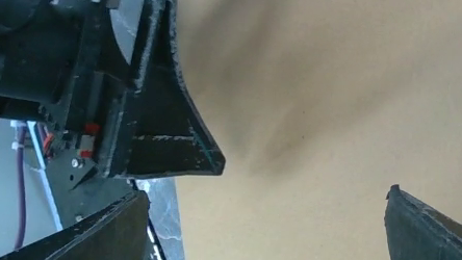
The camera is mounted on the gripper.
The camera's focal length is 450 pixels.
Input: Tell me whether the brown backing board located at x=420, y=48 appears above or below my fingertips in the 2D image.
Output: Above.
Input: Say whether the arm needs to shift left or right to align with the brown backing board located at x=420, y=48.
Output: Right.
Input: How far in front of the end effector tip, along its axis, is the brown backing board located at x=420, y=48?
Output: 4.8 inches.
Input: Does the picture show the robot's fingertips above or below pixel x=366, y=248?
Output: Above.
